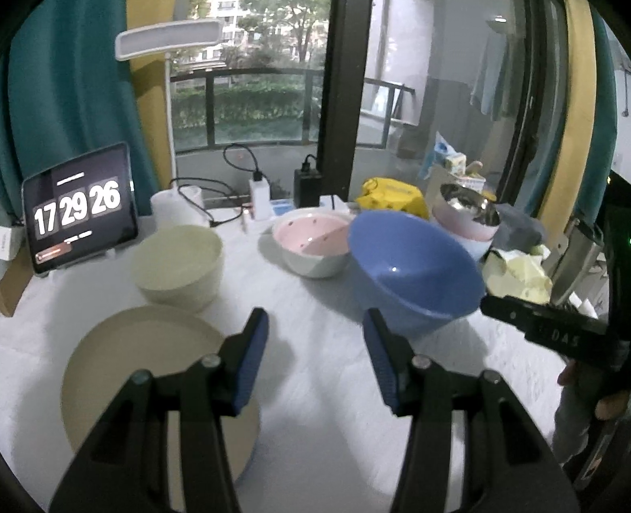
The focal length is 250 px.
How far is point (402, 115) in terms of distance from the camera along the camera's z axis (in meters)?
0.541

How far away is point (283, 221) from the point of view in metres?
0.347

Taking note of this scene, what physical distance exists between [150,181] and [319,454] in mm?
467

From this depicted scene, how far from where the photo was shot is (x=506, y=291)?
28.0 cm

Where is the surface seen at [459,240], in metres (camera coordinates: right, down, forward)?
(0.215, -0.023, 0.323)

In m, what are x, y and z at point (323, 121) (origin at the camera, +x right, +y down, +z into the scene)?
(0.019, -0.314, 0.515)

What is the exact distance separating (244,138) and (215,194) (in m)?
0.168

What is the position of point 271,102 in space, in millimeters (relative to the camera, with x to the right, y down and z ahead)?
(-97, -341, 470)

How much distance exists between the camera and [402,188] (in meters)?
0.448

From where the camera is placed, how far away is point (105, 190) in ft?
0.958

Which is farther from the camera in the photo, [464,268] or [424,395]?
[464,268]

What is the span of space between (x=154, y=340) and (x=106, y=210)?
0.867 ft

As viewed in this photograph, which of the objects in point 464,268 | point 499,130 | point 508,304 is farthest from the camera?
point 499,130

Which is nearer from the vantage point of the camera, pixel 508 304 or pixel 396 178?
pixel 508 304

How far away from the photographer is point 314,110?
0.513 meters

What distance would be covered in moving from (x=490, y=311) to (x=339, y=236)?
24.5cm

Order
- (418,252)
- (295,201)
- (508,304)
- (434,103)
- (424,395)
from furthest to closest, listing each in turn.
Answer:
(434,103) > (295,201) > (418,252) > (508,304) > (424,395)

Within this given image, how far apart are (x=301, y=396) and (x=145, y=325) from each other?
171 millimetres

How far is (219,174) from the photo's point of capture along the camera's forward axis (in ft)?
1.753

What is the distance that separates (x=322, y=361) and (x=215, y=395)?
0.185m

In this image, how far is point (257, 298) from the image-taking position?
0.973ft

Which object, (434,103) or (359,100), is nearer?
(359,100)

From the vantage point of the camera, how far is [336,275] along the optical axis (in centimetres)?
34.1
